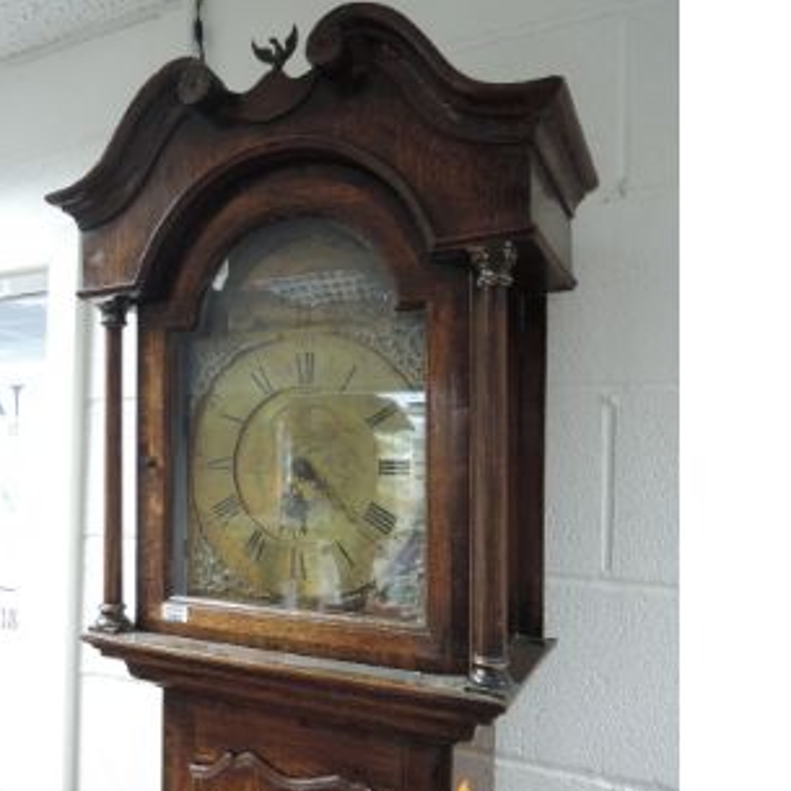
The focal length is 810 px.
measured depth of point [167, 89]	95.4 cm
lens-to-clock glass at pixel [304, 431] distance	95.0 cm
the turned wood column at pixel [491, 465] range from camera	81.6 cm
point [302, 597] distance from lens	94.0 cm
